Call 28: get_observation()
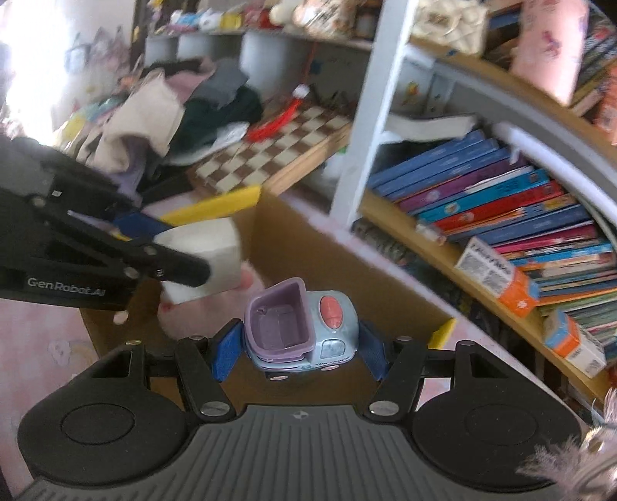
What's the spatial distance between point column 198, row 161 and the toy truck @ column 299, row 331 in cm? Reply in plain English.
From point column 198, row 161 to the toy truck @ column 299, row 331 it is 43.3cm.
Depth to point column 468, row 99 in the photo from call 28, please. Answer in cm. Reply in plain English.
The z-distance from the camera to point column 468, row 99 in the photo from call 28 is 46.4cm.
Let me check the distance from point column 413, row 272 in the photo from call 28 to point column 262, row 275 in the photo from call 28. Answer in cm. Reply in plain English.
Measured point to point, point column 413, row 272 in the photo from call 28 and point column 262, row 275 in the photo from call 28 are 28.8cm apart.
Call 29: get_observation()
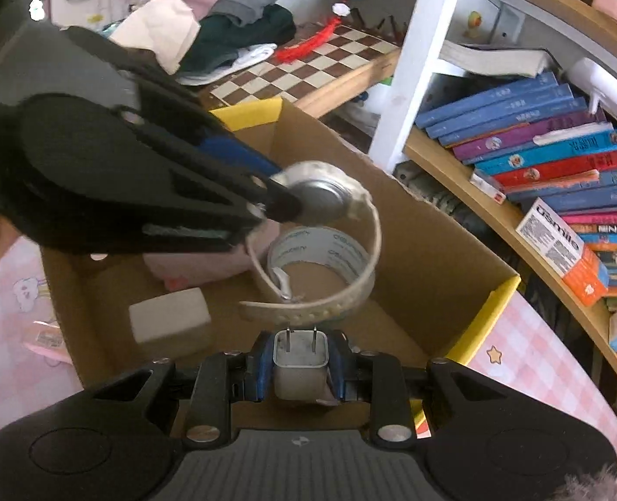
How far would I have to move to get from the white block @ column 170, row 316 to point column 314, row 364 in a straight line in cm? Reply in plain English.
The distance separating the white block @ column 170, row 316 and point column 314, row 364 is roughly 11.5cm.
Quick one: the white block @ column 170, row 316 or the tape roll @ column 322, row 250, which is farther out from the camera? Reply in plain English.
In this photo, of the tape roll @ column 322, row 250 and the white block @ column 170, row 316, the more distant one is the tape roll.
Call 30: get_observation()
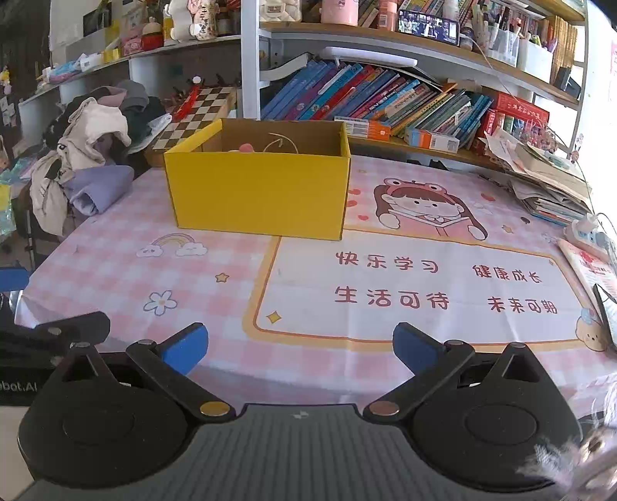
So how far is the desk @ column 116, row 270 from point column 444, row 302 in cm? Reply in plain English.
Measured point to point, the desk @ column 116, row 270 and point column 444, row 302 are 41.3cm apart.
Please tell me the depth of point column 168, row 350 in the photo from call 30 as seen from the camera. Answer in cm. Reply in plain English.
From the lens, point column 168, row 350 in the photo from call 30 is about 9.2cm away.
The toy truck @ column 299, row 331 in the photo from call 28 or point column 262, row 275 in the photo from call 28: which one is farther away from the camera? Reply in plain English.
Between the toy truck @ column 299, row 331 in the photo from call 28 and point column 262, row 275 in the photo from call 28, the one lying at greater depth is point column 262, row 275 in the photo from call 28.
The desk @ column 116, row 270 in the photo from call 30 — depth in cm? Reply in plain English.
Along the camera's viewing axis, the desk @ column 116, row 270 in the photo from call 30 is 32.7cm out.
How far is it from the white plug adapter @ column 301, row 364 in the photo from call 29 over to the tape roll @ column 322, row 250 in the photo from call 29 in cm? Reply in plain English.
The distance from the white plug adapter @ column 301, row 364 in the photo from call 29 to the tape roll @ column 322, row 250 in the photo from call 29 is 16.5cm.
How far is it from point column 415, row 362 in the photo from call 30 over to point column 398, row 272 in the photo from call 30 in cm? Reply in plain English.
Point column 415, row 362 in the photo from call 30 and point column 398, row 272 in the photo from call 30 sit about 25.0cm from each other.
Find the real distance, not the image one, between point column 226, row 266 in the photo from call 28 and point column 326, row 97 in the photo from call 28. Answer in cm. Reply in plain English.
The direct distance between point column 226, row 266 in the photo from call 28 and point column 326, row 97 in the photo from call 28 works out to 71.6cm.
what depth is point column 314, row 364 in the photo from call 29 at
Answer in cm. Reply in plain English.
Point column 314, row 364 in the photo from call 29 has a depth from the camera of 12.1cm.
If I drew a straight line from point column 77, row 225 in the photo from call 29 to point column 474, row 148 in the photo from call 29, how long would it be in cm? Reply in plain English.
Measured in 3D, the distance from point column 77, row 225 in the photo from call 29 to point column 474, row 148 in the photo from call 29 is 46.5cm.
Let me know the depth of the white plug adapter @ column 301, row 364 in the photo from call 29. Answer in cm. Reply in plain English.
By my estimate, the white plug adapter @ column 301, row 364 in the photo from call 29 is 12.1cm from the camera.
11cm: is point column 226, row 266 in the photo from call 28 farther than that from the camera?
Yep.
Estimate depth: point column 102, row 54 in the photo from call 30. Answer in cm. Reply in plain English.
The distance between the lens and point column 102, row 54 in the photo from call 30 is 60.7cm.
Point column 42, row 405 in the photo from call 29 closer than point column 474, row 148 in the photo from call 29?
Yep.
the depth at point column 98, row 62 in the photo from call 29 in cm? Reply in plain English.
Relative to the camera, point column 98, row 62 in the photo from call 29 sits at a depth of 8.8cm.
